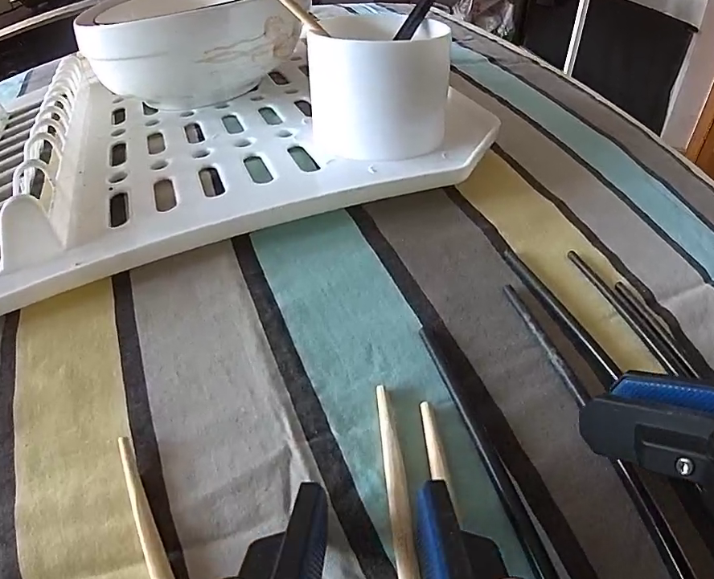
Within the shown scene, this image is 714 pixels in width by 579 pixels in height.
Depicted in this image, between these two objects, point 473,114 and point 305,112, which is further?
point 305,112

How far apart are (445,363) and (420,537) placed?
0.213 ft

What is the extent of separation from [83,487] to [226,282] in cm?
9.2

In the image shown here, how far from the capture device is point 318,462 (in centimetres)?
13.3

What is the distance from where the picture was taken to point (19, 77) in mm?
411

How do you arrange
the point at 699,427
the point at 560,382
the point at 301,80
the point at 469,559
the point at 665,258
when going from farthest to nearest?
the point at 301,80 > the point at 665,258 > the point at 560,382 > the point at 699,427 > the point at 469,559

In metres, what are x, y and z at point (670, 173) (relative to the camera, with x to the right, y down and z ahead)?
(0.212, -0.088, 0.284)

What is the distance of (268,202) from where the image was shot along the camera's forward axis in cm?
20.2

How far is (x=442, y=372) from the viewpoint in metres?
0.16

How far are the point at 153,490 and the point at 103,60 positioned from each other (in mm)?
241

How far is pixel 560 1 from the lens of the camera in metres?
1.32

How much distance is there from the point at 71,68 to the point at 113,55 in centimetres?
12.2

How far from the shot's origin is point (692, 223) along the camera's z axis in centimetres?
24.2

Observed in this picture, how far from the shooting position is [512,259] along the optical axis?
0.20 metres

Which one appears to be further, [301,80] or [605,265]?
[301,80]

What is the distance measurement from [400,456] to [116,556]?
86mm

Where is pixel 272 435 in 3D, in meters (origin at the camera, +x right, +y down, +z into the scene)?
(-0.025, 0.042, 0.139)

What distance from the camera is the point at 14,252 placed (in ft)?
0.56

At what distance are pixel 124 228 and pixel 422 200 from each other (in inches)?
5.28

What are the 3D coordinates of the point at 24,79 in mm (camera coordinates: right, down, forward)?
(-347, -239, 403)

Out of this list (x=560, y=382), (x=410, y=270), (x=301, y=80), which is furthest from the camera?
(x=301, y=80)

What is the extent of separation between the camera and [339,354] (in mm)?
162
